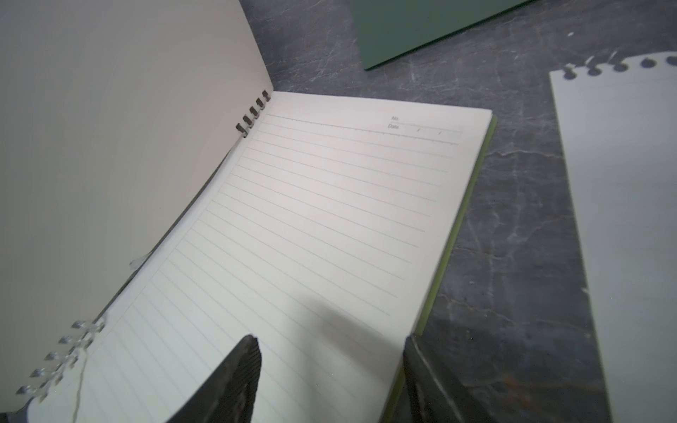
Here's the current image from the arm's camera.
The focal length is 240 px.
Q: What move in the plane perpendicular to the gripper's axis makes the tool tip face the top lined page near <299, 257> head-on, in cm?
A: 2.0 centimeters left; 0.4 centimeters up
Q: sideways move needed to align with the dark green notebook near <396, 25>, in cm?
A: 5.0 centimeters right
Q: Tell me the distance from the camera to the dark green notebook near <396, 25>. Measure in cm.
A: 19.3 centimeters
Q: Along the approach direction, how far must the gripper still advance to reach the top lined page near <299, 257>, in cm?
A: 4.9 centimeters
